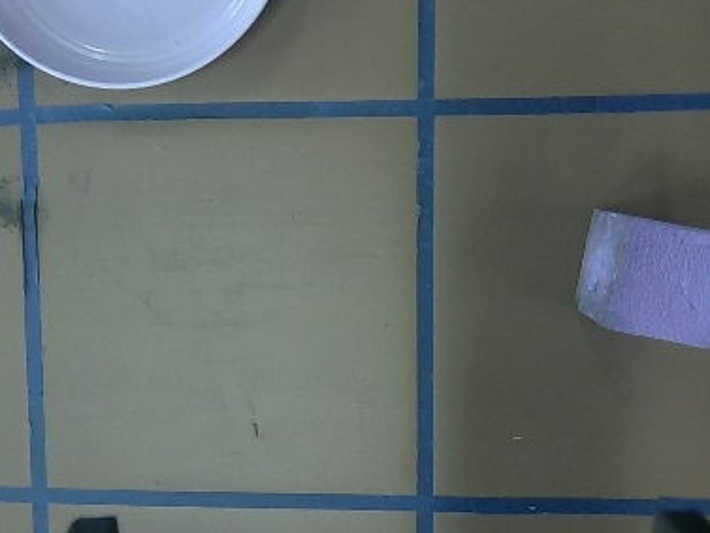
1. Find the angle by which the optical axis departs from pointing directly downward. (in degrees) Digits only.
8
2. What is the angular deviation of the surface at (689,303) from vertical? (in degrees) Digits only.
88
